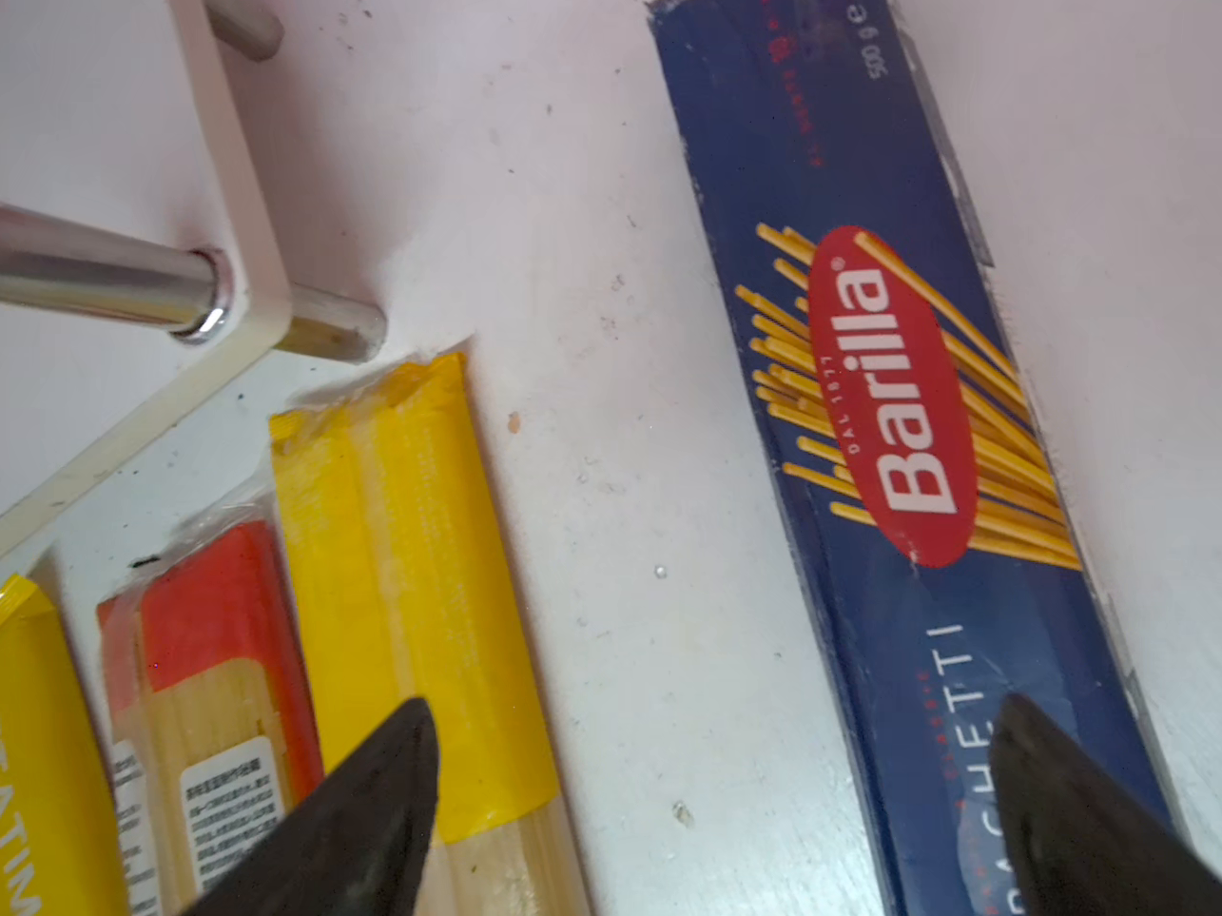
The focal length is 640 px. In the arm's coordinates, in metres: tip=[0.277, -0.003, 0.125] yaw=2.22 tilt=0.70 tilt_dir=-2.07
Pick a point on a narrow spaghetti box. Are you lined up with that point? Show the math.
Narrow spaghetti box: at (926, 522)
Spot straight below the gripper: (814, 597)
Error right in the picture ≈ 0.035 m
Error up in the picture ≈ 0.024 m
Picture right, in the arm's axes = (cos(yaw), sin(yaw)) = (cos(2.22), sin(2.22)) = (-0.605, 0.797)
Picture up, in the arm's axes = (-sin(yaw), cos(yaw)) = (-0.797, -0.605)
Move = error right × picture right + error up × picture up = 0.035 × (-0.605, 0.797) + 0.024 × (-0.797, -0.605) = (-0.040, 0.013) m
Target = tip + move = (0.277, -0.003) + (-0.040, 0.013) = (0.237, 0.010) m
Distance to move = √((-0.040)² + 0.013²) = 0.042 m
Lined up (within 0.02 m)? 0.042 ≥ 0.02, so no
